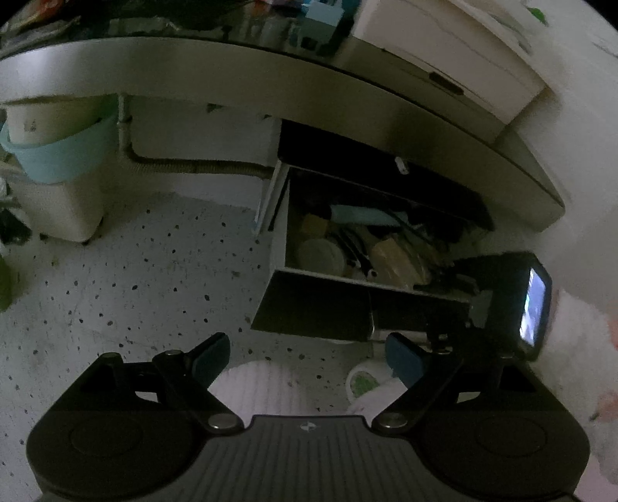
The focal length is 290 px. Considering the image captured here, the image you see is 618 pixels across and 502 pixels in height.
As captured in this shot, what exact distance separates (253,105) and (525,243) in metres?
0.526

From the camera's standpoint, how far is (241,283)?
2.971ft

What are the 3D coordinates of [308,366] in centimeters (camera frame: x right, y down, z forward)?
(-0.3, 30.0, 83.4)

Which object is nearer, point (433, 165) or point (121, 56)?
point (121, 56)

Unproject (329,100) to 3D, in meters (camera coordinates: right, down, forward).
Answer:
(0.019, -0.163, 0.247)

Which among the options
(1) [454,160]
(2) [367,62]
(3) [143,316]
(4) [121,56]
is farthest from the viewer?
(3) [143,316]

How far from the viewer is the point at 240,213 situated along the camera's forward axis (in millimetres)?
1049

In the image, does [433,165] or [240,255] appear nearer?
[433,165]

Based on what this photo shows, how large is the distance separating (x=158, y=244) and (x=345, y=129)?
0.806 meters

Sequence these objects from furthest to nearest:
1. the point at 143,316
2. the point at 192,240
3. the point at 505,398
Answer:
the point at 192,240, the point at 143,316, the point at 505,398

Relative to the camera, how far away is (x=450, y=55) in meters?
0.340

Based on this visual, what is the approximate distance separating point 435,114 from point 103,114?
633mm

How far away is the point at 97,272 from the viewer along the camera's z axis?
73.8 centimetres

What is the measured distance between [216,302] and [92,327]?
40.9 cm

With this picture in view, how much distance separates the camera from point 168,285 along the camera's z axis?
81.5 centimetres

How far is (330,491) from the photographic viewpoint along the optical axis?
40 millimetres

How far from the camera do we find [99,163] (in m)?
0.513

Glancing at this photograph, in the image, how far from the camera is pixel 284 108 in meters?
0.255

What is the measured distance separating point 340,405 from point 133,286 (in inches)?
28.76

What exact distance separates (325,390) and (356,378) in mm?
109

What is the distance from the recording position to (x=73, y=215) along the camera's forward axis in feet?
2.030

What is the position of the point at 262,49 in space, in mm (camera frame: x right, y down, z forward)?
(-42, -196, 202)

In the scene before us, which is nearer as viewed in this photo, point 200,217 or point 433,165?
point 433,165
